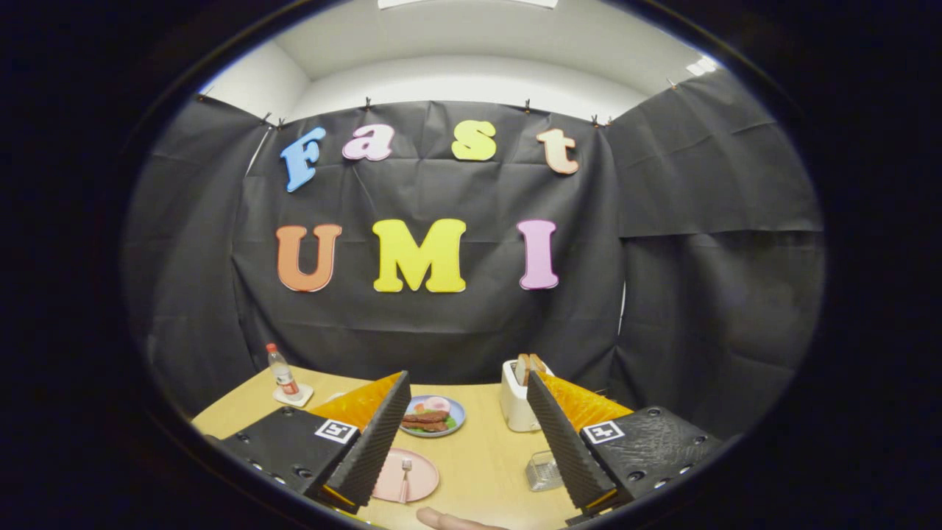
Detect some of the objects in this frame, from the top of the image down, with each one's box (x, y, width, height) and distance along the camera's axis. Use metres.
1. yellow letter: [452, 120, 45, 40]; 0.882 m
2. blue letter: [280, 127, 45, 65]; 0.733 m
3. orange letter: [536, 129, 43, 45]; 0.922 m
4. yellow letter: [373, 219, 93, 73]; 0.863 m
5. orange letter: [276, 225, 65, 67]; 0.749 m
6. bread slice: [514, 353, 17, 33]; 0.576 m
7. white toaster: [500, 360, 40, 72]; 0.464 m

